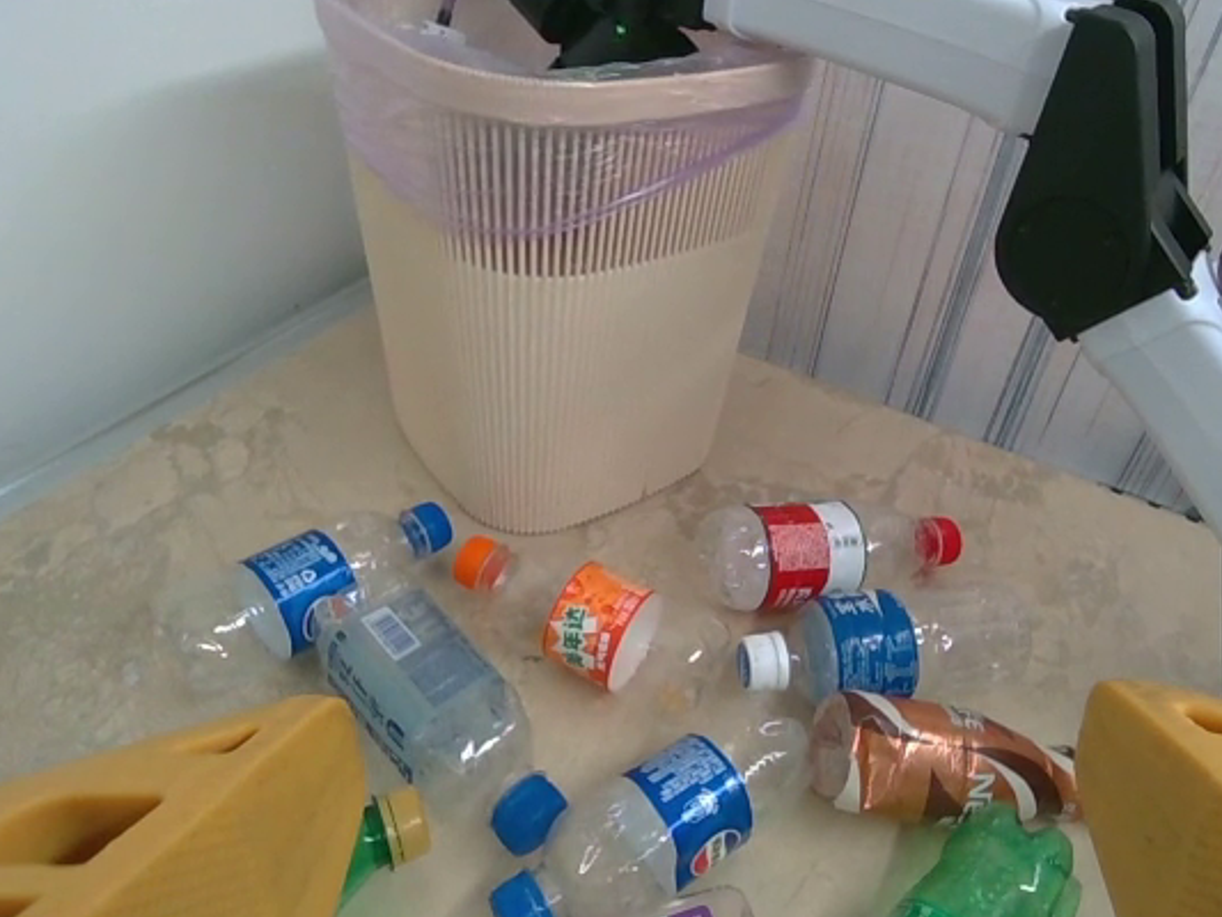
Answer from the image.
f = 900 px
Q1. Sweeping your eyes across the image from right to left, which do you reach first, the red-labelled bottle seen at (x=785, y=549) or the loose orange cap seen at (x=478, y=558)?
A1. The red-labelled bottle.

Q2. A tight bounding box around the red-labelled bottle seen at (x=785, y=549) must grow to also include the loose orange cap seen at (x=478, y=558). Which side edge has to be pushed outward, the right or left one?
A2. Left.

